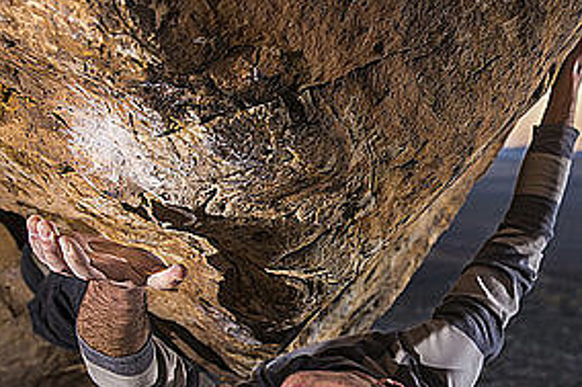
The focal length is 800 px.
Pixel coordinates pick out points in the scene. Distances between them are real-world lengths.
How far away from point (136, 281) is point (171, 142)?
0.39 metres

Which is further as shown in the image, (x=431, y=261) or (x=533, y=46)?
(x=431, y=261)

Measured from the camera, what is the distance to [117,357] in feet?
6.04

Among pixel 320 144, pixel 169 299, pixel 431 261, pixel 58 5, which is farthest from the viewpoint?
pixel 431 261

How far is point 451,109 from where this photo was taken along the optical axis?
200cm

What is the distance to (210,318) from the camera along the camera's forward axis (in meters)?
2.60

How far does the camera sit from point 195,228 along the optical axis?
199 centimetres

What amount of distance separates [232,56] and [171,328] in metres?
1.55

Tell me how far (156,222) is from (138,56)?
1.88 feet

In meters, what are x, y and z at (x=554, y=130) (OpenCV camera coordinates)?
(0.86, -0.21, 2.55)

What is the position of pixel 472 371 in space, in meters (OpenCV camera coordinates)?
(0.54, 0.54, 2.34)

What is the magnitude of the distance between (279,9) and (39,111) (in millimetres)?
594

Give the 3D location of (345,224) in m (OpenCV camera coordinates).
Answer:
(0.14, 0.08, 2.12)

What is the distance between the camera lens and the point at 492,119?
7.21 ft

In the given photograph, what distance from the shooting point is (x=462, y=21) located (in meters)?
1.79

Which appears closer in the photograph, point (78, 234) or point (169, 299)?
point (78, 234)

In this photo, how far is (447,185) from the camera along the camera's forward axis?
2423mm

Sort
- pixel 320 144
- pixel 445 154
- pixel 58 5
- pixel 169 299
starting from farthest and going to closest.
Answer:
pixel 169 299, pixel 445 154, pixel 320 144, pixel 58 5

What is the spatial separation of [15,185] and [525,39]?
4.50ft

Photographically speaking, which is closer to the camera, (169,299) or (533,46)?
(533,46)

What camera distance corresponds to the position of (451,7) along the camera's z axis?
174cm

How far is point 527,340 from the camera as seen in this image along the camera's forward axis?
16.4 meters

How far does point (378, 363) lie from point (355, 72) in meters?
0.93
